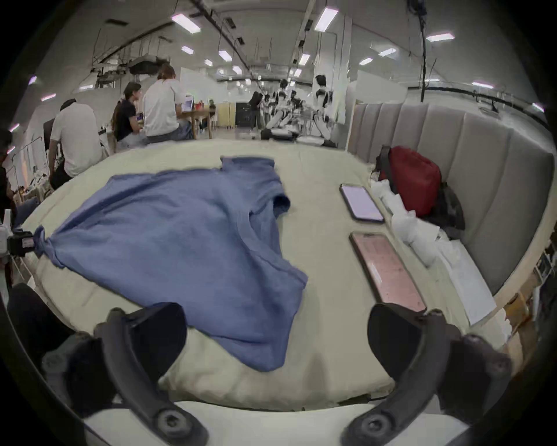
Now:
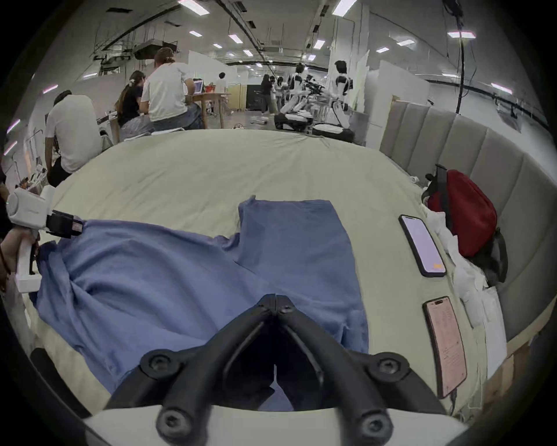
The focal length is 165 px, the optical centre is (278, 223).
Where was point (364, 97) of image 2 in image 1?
[345, 108]
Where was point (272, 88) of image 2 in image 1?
[260, 105]
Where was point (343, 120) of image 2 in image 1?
[325, 132]
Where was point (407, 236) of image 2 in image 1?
[343, 197]
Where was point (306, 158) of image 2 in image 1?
[270, 156]
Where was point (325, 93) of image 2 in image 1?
[306, 106]
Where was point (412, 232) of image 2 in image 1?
[349, 194]
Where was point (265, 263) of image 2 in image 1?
[215, 203]
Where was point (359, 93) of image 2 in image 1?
[340, 105]
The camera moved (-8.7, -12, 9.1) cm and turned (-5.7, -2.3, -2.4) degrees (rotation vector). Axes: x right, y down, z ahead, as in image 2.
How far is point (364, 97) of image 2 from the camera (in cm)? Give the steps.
Match in image 1: (345, 108)
Lens distortion: too large to triangulate
Estimated depth ≈ 230.6 cm
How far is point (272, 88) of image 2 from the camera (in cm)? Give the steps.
Match in image 1: (260, 105)
Lens distortion: too large to triangulate
Estimated depth ≈ 458.8 cm
